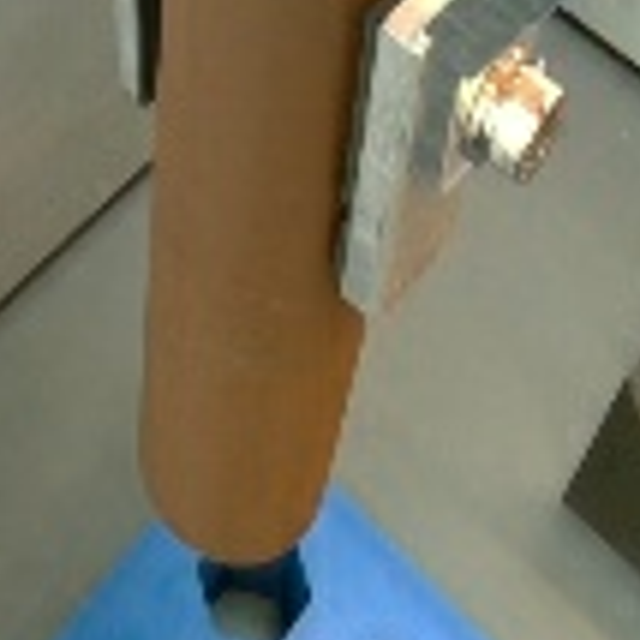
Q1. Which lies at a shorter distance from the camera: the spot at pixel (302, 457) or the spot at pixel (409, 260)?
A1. the spot at pixel (409, 260)

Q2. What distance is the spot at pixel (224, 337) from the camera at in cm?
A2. 15.2 centimetres

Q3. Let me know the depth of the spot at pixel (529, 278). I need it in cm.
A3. 52.0 centimetres

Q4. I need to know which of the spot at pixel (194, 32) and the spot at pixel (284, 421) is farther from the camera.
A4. the spot at pixel (284, 421)

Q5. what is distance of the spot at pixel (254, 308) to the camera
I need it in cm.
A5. 14.7 centimetres

